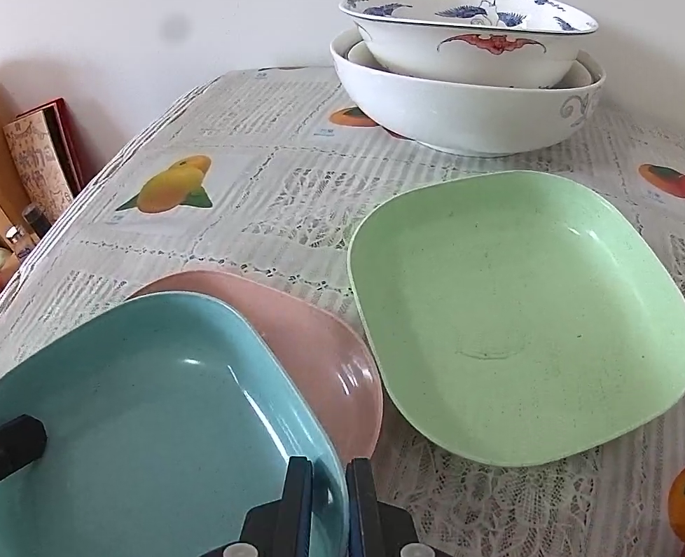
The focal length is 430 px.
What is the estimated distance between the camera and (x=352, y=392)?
16.0 centimetres

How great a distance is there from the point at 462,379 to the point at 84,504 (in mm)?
165

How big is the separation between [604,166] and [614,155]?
26 mm

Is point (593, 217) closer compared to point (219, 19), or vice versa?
point (593, 217)

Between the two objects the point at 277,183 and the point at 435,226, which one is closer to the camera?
the point at 435,226

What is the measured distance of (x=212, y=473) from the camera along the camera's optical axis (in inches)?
5.36

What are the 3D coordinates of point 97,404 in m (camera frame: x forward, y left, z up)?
(0.155, 0.103, -0.049)

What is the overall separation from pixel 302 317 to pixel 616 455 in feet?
0.479

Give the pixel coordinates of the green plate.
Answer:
[516, 319]

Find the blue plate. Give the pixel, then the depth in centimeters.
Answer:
[138,445], 14.5 centimeters

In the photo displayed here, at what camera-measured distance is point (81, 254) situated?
0.887ft

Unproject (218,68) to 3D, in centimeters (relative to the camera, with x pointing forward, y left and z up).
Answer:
(46.8, 14.4, 26.2)

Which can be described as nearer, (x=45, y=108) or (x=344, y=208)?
(x=344, y=208)

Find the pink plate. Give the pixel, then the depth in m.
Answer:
(320, 354), 0.171 m

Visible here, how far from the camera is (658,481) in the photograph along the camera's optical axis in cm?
12.9

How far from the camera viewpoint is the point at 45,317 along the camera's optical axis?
0.235m

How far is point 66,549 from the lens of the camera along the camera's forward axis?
11.7cm

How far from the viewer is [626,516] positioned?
12.3 centimetres

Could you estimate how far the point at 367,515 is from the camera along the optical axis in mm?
83

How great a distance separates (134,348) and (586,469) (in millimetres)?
193
